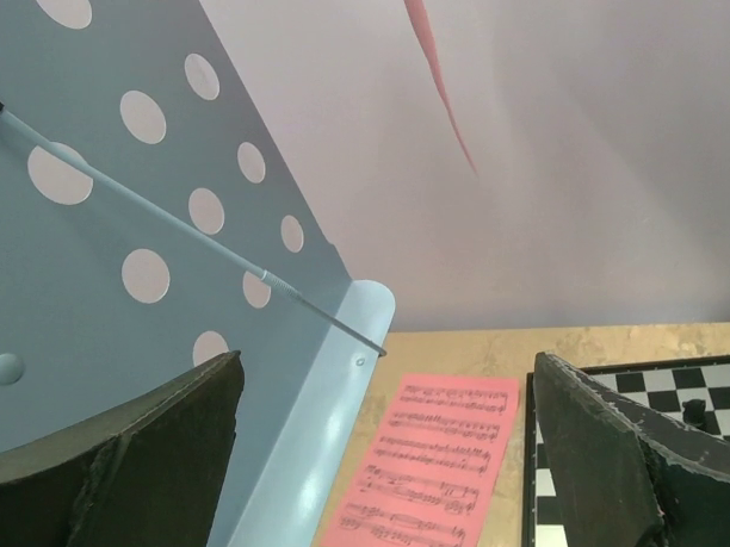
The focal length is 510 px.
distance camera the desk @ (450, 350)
The depth is 87.3 cm.
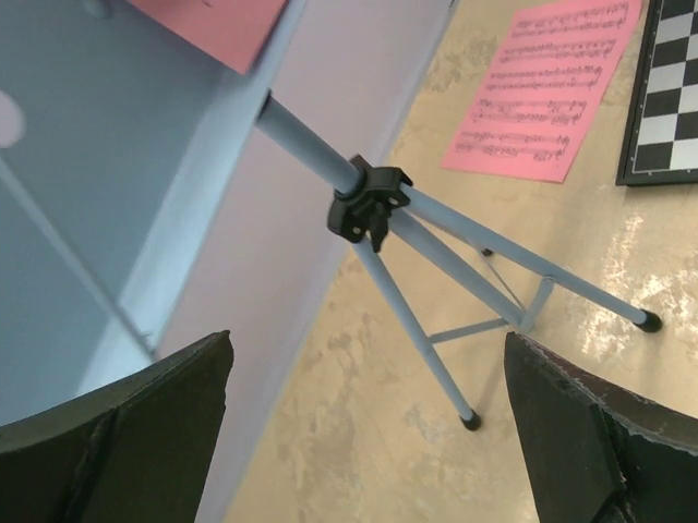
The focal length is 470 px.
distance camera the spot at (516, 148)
The depth is 63.0 cm.
